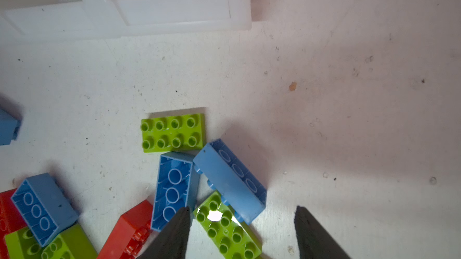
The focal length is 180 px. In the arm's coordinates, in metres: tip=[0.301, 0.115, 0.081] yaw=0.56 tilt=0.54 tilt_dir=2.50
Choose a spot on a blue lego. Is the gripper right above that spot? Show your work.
Blue lego: at (229, 178)
Spot straight below the gripper: (249, 189)
Offset right in the picture ≈ -0.015 m
Offset up in the picture ≈ 0.007 m
Picture right, in the arm's axes = (cos(yaw), sin(yaw)) = (cos(0.56), sin(0.56)) = (0.847, 0.531)
Picture up, in the arm's axes = (-sin(yaw), cos(yaw)) = (-0.531, 0.847)
Move = offset right × picture right + offset up × picture up = -0.015 × (0.847, 0.531) + 0.007 × (-0.531, 0.847) = (-0.016, -0.002) m
Target = tip + move = (0.301, 0.115) + (-0.016, -0.002) = (0.285, 0.113) m
Distance to move = √((-0.016)² + (-0.002)²) = 0.016 m
Lined up (within 0.02 m)? 0.016 < 0.02, so yes
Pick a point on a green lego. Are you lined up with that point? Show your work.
Green lego: at (229, 229)
Spot straight below the gripper: (249, 189)
Offset right in the picture ≈ -0.021 m
Offset up in the picture ≈ -0.042 m
Picture right, in the arm's axes = (cos(yaw), sin(yaw)) = (cos(0.56), sin(0.56)) = (0.847, 0.531)
Picture up, in the arm's axes = (-sin(yaw), cos(yaw)) = (-0.531, 0.847)
Move = offset right × picture right + offset up × picture up = -0.021 × (0.847, 0.531) + (-0.042) × (-0.531, 0.847) = (0.005, -0.047) m
Target = tip + move = (0.301, 0.115) + (0.005, -0.047) = (0.306, 0.068) m
Distance to move = √(0.005² + (-0.047)²) = 0.047 m
Lined up (within 0.02 m)? 0.047 ≥ 0.02, so no
